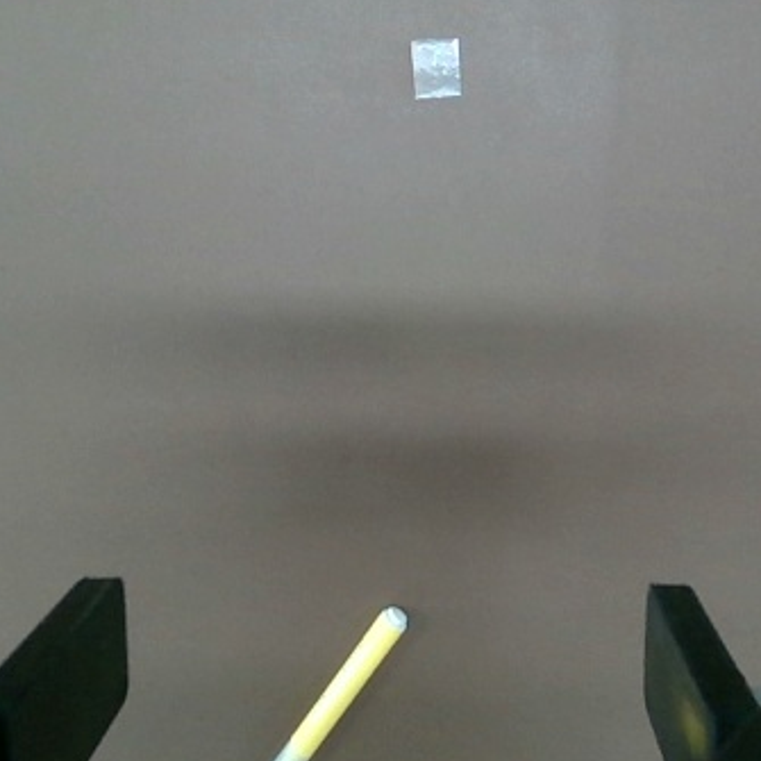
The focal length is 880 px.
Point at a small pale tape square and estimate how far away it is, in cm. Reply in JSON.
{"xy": [439, 69], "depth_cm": 45.5}
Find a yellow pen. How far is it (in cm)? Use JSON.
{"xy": [330, 703], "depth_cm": 48.3}
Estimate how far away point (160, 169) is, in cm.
45.9
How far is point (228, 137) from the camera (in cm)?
45.8
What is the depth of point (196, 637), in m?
0.488
